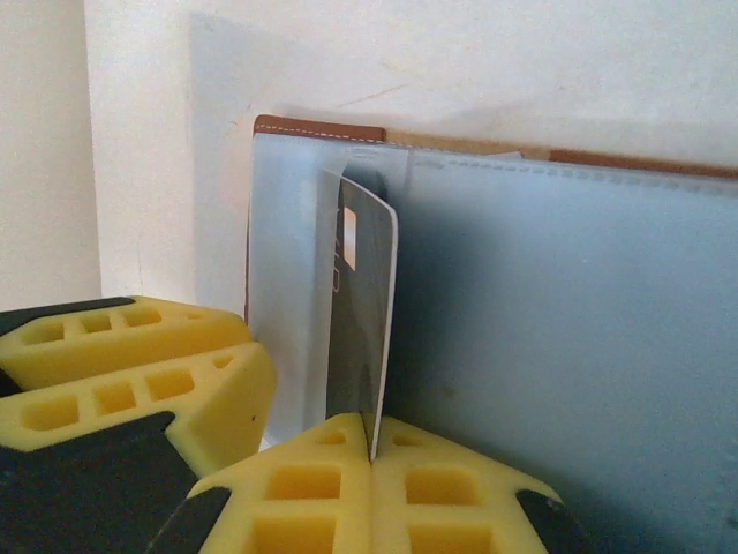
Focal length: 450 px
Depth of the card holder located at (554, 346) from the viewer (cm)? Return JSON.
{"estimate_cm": 7.4}

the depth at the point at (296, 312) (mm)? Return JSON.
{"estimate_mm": 139}

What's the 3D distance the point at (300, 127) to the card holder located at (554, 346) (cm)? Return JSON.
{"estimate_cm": 9.4}

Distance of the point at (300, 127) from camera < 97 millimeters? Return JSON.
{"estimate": false}

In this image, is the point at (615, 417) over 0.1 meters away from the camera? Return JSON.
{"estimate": false}

